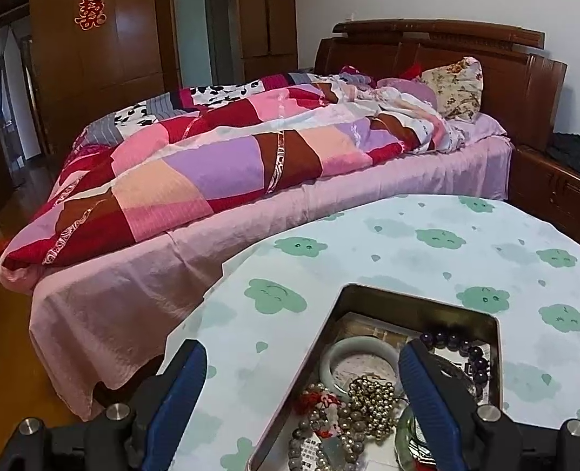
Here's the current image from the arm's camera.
- What depth does the camera see the counter at (487, 258) at?
A. 182 millimeters
B. 379 millimeters
C. 127 millimeters
D. 263 millimeters
- B
- Quick one: depth of the small red-tasselled charm at (320, 407)?
A. 223 millimeters
B. 136 millimeters
- A
- Depth of pixel (155, 288) from the viewer?
A. 742 millimeters
B. 1388 millimeters
- A
- am i right that pixel (223, 230) is further from camera than pixel (273, 121)
A. Yes
B. No
- B
- Find the distance between pixel (261, 110) and pixel (223, 230).
A. 168 millimeters
B. 573 millimeters
C. 311 millimeters
- B
- I'd like to know which is nearer the camera: pixel (261, 110) or pixel (145, 116).
A. pixel (261, 110)
B. pixel (145, 116)
- A
